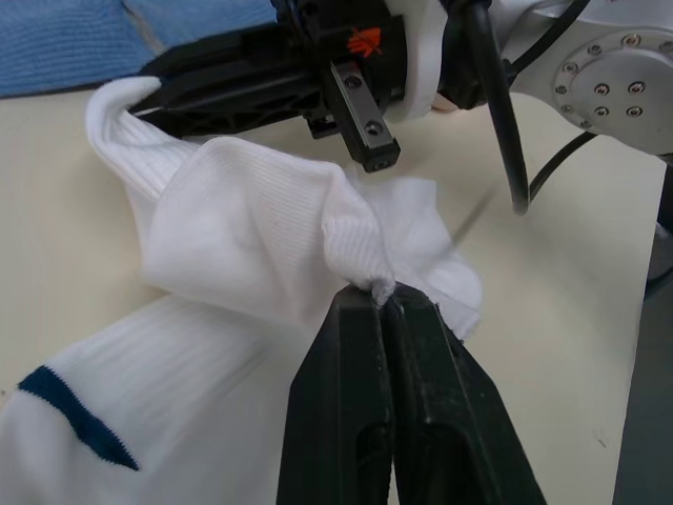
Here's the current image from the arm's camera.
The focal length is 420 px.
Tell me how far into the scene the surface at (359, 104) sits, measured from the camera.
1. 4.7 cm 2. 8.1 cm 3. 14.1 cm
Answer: 3.
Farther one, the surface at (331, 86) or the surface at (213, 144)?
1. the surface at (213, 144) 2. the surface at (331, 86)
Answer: 2.
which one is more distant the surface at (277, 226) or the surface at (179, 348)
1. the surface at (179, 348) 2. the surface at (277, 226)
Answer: 1.
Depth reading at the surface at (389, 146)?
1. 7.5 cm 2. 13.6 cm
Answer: 2.
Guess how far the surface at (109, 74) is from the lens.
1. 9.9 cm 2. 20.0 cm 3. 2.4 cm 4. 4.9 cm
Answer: 2.
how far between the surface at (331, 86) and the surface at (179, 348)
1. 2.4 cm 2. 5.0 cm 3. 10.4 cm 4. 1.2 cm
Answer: 3.
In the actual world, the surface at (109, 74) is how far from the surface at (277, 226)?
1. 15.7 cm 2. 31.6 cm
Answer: 1.
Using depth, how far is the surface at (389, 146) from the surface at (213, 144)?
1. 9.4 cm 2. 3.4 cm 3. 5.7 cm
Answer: 3.
